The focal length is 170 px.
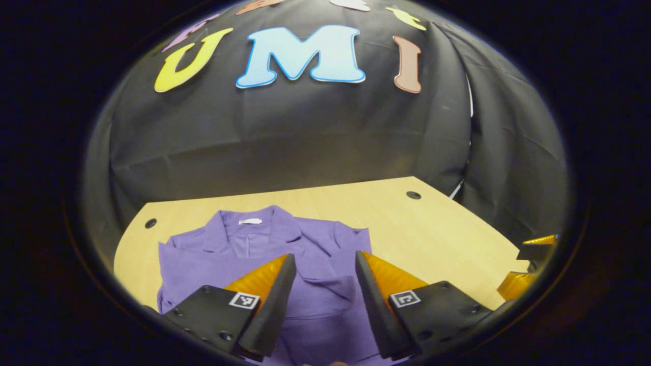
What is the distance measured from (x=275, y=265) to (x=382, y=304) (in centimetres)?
8.6

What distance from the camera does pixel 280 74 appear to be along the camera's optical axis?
347mm

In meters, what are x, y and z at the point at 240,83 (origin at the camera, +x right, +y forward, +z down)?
(-0.255, 0.342, -0.355)

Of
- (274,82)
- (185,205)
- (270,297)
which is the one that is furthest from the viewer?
(185,205)

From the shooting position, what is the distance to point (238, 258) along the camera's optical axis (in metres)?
0.257

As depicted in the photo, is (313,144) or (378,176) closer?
(313,144)

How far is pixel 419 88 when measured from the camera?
1.338ft

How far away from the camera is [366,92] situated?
0.414 metres

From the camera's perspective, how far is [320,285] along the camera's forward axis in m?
0.211

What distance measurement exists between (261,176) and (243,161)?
0.082 m

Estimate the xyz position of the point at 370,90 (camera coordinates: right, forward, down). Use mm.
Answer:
(139, 409, -342)

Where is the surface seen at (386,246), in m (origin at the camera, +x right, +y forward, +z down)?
(0.131, 0.310, 0.144)

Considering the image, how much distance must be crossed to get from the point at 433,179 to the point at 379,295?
2.459ft

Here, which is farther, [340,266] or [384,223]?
[384,223]

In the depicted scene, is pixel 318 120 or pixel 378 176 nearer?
pixel 318 120

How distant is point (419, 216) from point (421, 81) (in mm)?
539

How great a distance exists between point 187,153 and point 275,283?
59.4 centimetres

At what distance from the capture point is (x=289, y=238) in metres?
0.316

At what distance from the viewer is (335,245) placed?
0.302 metres

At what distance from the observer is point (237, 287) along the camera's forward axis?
0.071m

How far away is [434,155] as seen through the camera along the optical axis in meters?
0.570

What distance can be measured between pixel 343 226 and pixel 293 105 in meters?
0.391

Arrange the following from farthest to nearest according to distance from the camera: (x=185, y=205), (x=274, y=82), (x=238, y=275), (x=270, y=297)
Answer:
1. (x=185, y=205)
2. (x=274, y=82)
3. (x=238, y=275)
4. (x=270, y=297)
